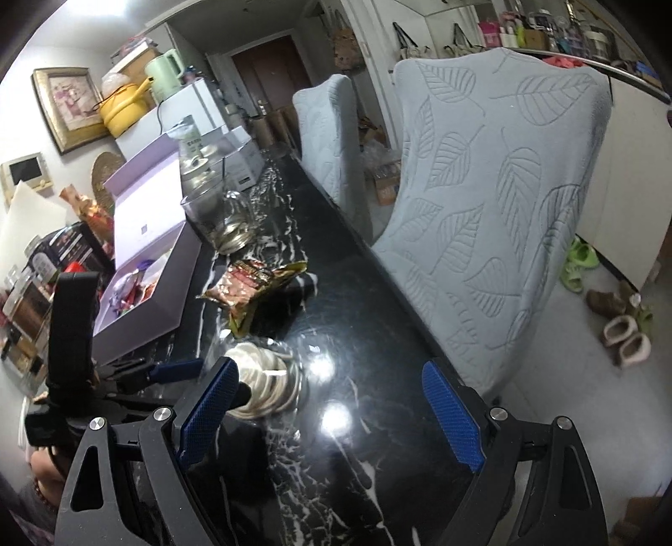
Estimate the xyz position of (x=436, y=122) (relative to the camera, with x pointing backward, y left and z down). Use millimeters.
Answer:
(-378, -195, -303)

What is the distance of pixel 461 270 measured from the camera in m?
0.401

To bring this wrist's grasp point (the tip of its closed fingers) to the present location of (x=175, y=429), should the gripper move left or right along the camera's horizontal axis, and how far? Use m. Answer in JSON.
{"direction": "left", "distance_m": 0.050}

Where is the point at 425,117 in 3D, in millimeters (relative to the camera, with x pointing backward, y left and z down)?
(-398, -183, -325)

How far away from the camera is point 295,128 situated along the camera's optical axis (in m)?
1.087

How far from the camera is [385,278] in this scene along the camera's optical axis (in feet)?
0.805

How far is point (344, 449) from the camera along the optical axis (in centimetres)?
14.5

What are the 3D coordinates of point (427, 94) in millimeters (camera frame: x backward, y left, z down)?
(-366, -184, -364)

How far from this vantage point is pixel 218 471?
0.494ft

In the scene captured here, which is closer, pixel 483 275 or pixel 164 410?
pixel 164 410

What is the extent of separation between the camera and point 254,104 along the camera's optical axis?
3.000 m

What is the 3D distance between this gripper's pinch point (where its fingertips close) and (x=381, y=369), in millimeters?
66

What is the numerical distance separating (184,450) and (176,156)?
0.610m

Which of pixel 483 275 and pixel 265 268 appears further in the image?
pixel 483 275

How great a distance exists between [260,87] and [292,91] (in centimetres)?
48.2

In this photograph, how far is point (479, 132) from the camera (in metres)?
0.304

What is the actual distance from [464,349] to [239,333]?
37.4 centimetres

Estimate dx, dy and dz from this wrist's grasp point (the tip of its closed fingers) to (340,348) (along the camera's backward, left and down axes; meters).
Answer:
(-0.074, -0.007, 0.013)

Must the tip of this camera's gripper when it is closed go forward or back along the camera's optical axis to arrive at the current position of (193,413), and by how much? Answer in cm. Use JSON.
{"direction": "back", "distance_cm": 5.9}

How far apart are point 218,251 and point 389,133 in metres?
1.906

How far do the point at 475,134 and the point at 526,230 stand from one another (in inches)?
6.88

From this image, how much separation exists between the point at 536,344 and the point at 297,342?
1.009 metres

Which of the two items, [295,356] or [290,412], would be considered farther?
[295,356]

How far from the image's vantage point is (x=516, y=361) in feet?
1.116

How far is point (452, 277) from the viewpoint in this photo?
423 millimetres

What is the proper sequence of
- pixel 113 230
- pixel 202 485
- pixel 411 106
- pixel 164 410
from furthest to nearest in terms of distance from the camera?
pixel 113 230 > pixel 411 106 > pixel 202 485 > pixel 164 410

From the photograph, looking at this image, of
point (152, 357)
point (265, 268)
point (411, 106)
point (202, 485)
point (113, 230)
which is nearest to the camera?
point (202, 485)
